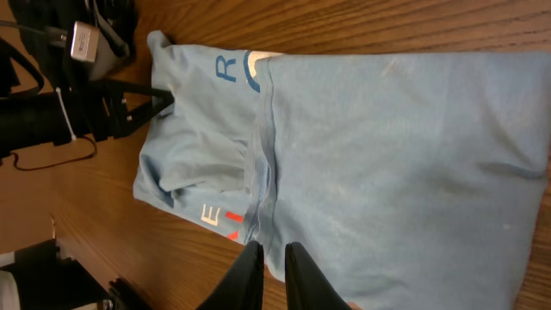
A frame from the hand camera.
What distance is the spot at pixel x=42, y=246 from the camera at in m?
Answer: About 0.806 m from the camera.
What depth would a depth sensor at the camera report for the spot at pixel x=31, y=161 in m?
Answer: Somewhere near 0.752 m.
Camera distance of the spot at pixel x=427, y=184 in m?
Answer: Roughly 0.214 m.
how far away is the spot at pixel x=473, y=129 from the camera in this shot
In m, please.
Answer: Depth: 0.194 m.
